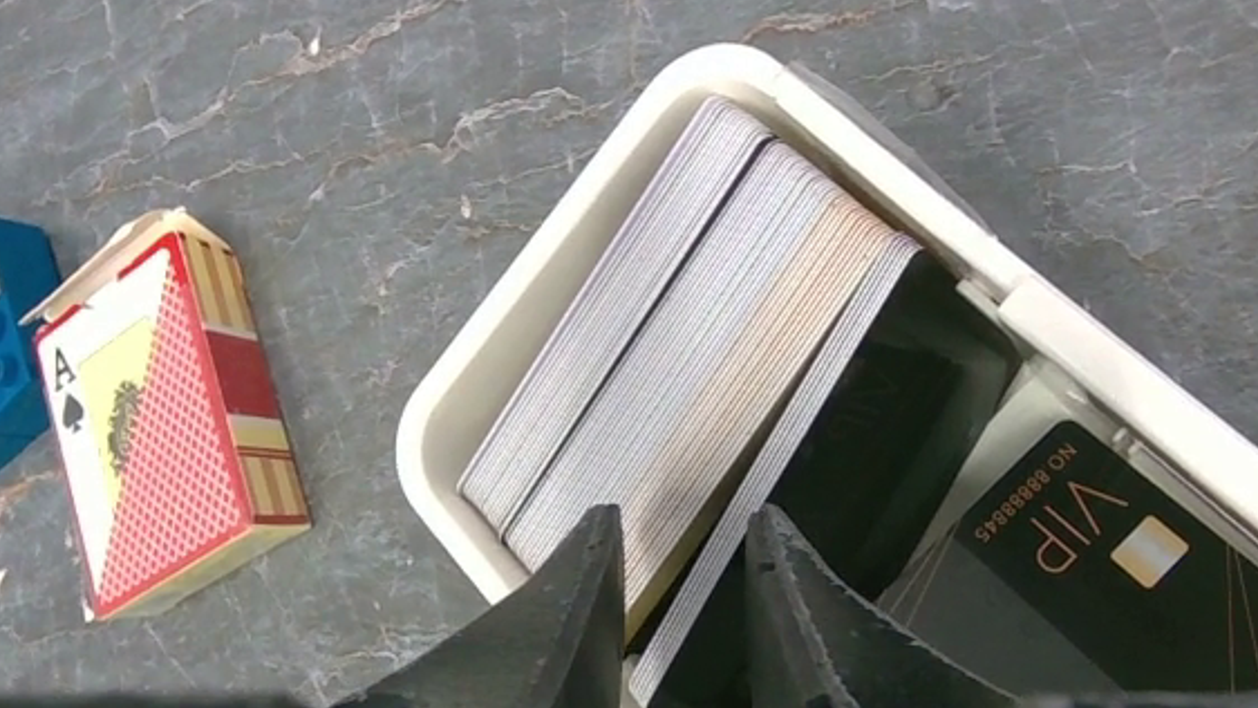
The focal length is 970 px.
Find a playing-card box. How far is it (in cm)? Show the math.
Pixel: (155, 368)
Edges: (133, 222), (201, 585)
Span in the image = √((201 - 133)² + (585 - 222)²) = 369 px
True span ≈ 10.3 cm
Distance from the camera = focal length × true span / span in the image = 970 × 10.3 / 369 = 27.1 cm
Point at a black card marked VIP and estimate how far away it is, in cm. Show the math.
Pixel: (1122, 570)
Edges: (1093, 661), (1202, 525)
Span in the image = √((1202 - 1093)² + (661 - 525)²) = 174 px
True span ≈ 3.1 cm
Distance from the camera = focal length × true span / span in the image = 970 × 3.1 / 174 = 17.3 cm
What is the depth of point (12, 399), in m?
0.294
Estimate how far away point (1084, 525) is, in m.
0.170
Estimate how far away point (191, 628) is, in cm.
27.9
